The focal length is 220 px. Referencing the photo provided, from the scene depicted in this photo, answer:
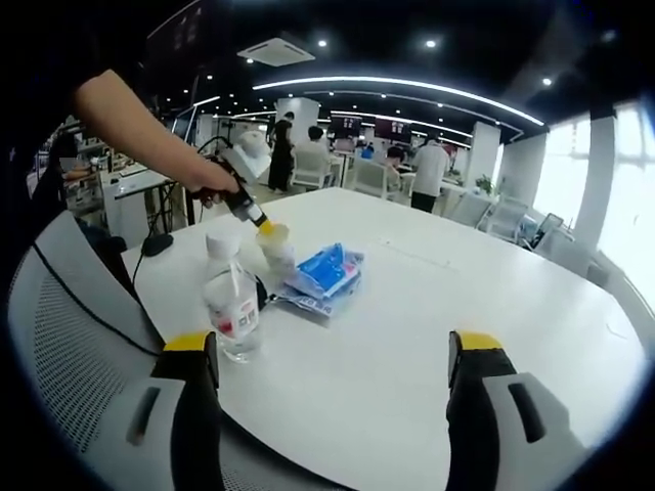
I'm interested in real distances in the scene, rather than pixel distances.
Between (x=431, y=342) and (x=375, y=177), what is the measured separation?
2.414 meters

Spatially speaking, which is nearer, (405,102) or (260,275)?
(260,275)

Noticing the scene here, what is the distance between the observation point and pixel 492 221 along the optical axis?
187.5 cm

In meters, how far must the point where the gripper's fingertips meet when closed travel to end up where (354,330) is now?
0.213

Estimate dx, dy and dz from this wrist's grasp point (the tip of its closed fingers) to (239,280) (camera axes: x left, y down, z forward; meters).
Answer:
(0.101, -0.017, 0.070)

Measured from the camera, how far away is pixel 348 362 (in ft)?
0.867

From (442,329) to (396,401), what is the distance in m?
0.176

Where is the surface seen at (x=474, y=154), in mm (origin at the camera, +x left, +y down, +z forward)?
(-3522, -2141, 4180)

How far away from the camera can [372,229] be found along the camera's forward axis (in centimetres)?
73.3

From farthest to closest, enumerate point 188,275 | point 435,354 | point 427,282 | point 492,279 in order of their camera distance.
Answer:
point 492,279 → point 427,282 → point 188,275 → point 435,354

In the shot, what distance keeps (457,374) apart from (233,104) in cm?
671.1

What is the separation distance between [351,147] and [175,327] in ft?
12.232

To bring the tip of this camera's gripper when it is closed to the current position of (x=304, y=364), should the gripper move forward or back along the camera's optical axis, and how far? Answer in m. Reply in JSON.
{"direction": "forward", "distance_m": 0.125}

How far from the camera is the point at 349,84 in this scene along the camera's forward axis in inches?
167.28

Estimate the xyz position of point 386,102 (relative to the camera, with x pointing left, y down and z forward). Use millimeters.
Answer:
(-1498, -3797, 4904)

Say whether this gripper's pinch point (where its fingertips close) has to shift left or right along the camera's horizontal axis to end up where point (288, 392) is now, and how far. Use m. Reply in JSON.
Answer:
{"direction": "left", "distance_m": 0.063}

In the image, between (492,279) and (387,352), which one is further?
(492,279)

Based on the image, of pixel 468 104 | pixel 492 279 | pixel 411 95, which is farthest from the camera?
pixel 411 95

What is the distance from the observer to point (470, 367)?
64 millimetres

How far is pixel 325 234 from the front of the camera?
642 millimetres

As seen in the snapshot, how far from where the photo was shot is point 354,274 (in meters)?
0.426

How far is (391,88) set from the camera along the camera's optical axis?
3.999 m

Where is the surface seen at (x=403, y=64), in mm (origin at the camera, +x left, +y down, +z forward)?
(-1239, -3034, 2631)

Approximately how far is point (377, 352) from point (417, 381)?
0.249ft

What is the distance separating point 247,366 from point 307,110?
625.5 centimetres

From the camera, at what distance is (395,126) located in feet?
9.421

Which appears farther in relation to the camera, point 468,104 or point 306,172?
point 468,104
